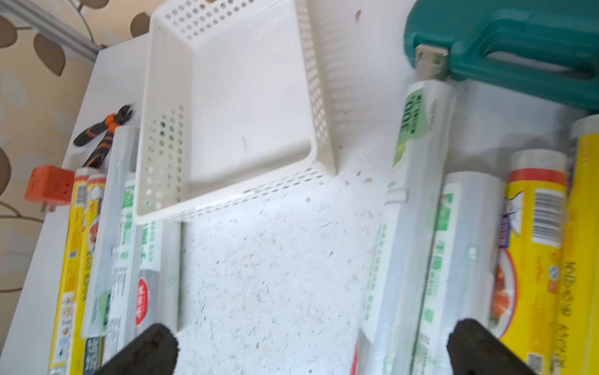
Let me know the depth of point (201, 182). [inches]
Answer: 16.8 in
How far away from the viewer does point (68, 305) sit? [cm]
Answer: 44.0 cm
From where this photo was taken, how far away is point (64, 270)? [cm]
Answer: 46.1 cm
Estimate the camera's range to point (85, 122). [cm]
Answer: 61.7 cm
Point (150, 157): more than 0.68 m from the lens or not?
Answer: No
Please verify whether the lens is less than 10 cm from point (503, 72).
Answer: No
